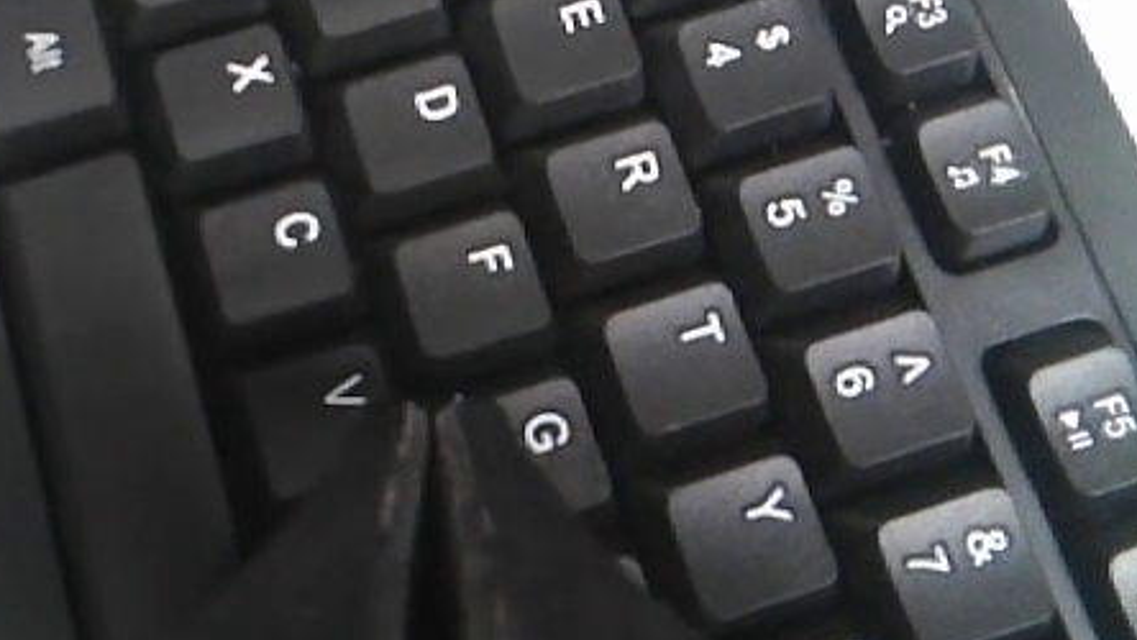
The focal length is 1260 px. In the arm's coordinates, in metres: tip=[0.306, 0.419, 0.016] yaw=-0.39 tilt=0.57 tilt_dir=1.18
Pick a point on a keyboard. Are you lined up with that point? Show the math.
Keyboard: at (321, 32)
Where the gripper would land: (426, 553)
Gap right in the image ≈ -0.013 m
Gap up in the image ≈ 0.057 m
Image right, in the arm's axes = (cos(yaw), sin(yaw)) = (cos(-0.39), sin(-0.39)) = (0.925, -0.380)
Image up, in the arm's axes = (-sin(yaw), cos(yaw)) = (0.380, 0.925)
Move = gap right × image right + gap up × image up = -0.013 × (0.925, -0.380) + 0.057 × (0.380, 0.925) = (0.010, 0.058) m
Goal = tip + move = (0.306, 0.419) + (0.010, 0.058) = (0.316, 0.477) m
Distance to move = √(0.010² + 0.058²) = 0.059 m
Lined up (within 0.02 m)? 0.059 ≥ 0.02, so no
